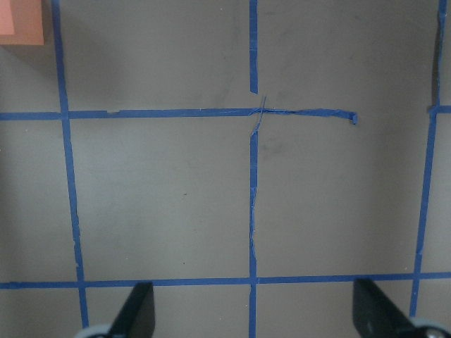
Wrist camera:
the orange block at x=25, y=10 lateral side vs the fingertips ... left
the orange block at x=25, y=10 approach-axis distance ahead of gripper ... 22.7 cm
